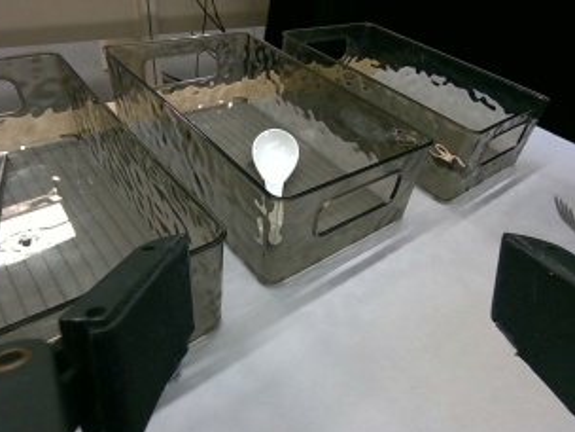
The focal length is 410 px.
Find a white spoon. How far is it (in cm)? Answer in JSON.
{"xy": [275, 148], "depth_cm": 37.7}
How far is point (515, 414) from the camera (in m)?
0.24
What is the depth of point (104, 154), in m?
0.33
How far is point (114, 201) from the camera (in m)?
0.32
